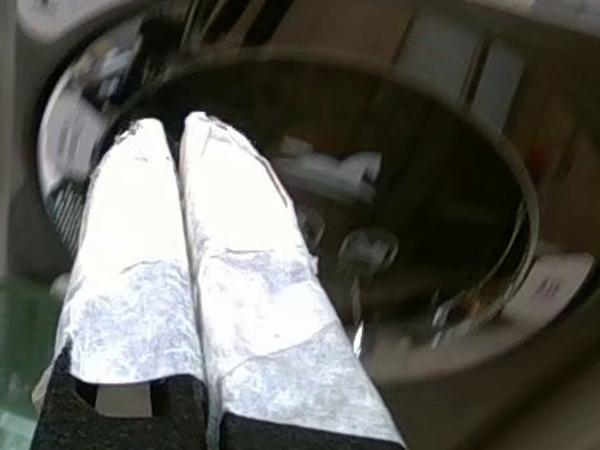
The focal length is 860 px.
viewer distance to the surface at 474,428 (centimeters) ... 115.4
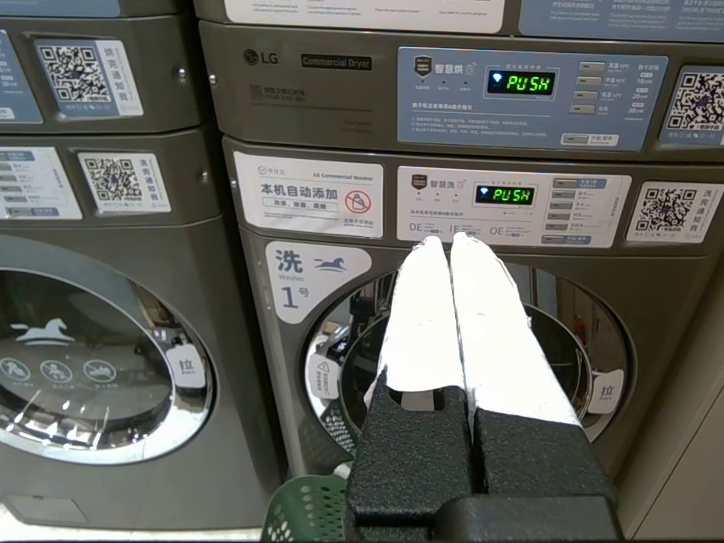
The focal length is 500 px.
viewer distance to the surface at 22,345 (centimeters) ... 90.9
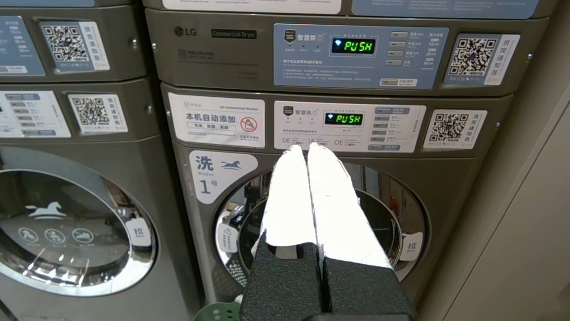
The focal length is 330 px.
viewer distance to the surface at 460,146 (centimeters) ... 67.2
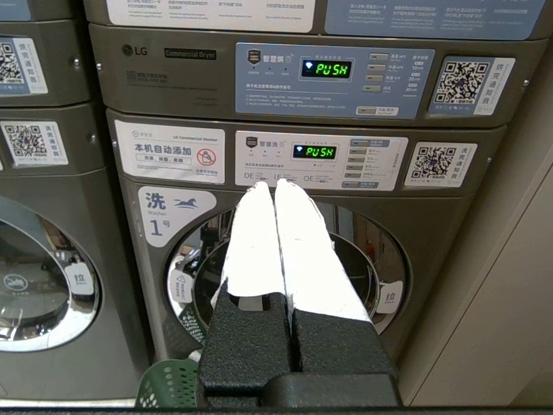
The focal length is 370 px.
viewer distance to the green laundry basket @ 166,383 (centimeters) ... 101.1
